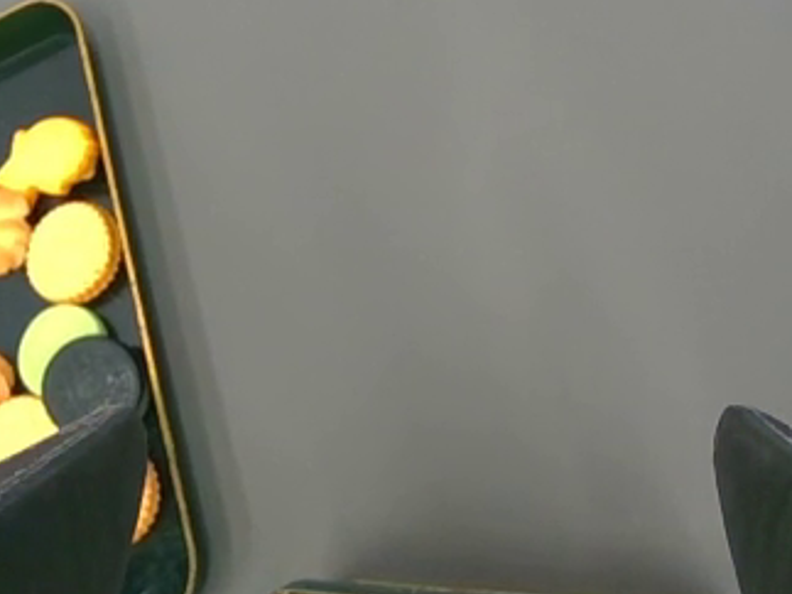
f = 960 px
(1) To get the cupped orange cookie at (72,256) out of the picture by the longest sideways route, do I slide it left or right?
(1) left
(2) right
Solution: 2
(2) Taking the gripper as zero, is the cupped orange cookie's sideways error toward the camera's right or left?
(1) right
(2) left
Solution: 2
